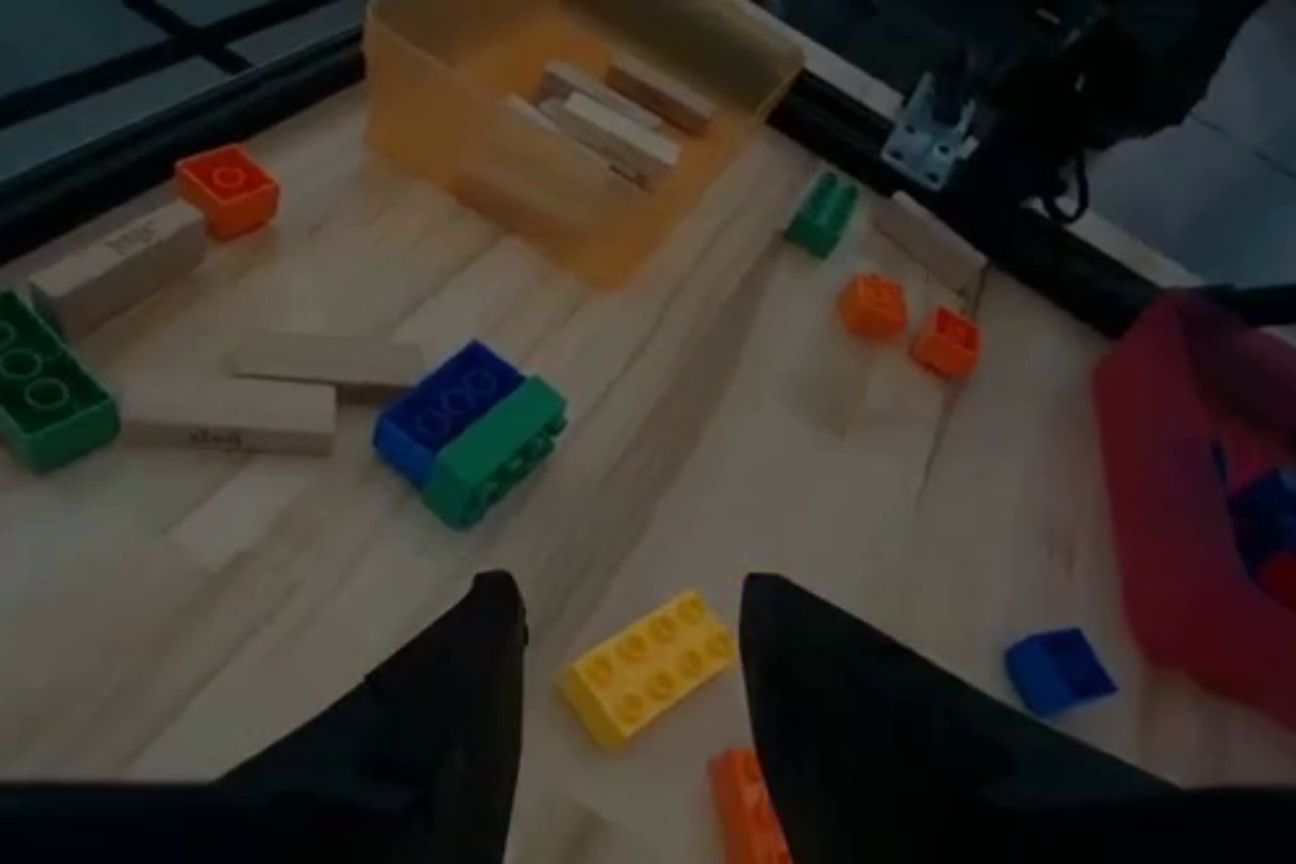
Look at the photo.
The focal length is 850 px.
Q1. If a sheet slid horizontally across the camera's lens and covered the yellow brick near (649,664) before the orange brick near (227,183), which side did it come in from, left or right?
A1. right

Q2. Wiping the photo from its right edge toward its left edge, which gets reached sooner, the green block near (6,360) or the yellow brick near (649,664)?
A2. the yellow brick

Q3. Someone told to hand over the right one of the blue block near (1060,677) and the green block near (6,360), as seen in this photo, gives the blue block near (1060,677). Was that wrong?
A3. no

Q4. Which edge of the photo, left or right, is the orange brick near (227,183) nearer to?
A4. left

